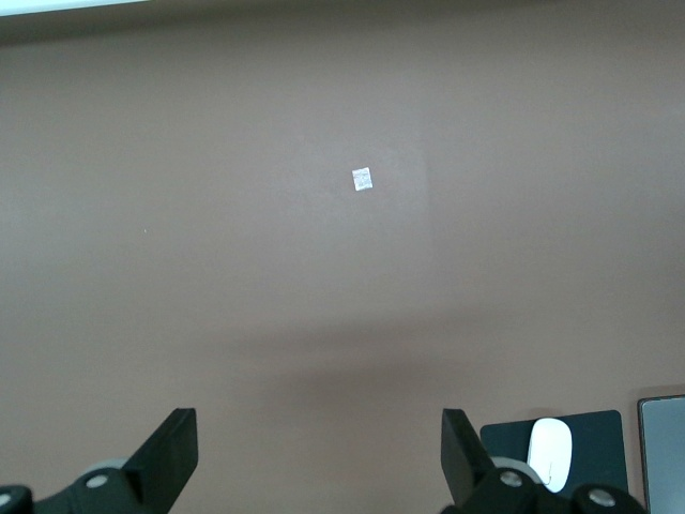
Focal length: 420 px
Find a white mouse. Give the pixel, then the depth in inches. <548, 453>, 23.6 in
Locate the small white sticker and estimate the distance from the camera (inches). <363, 178>, 23.4 in
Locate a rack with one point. I'd need a view that shows the rack, and this one doesn't.
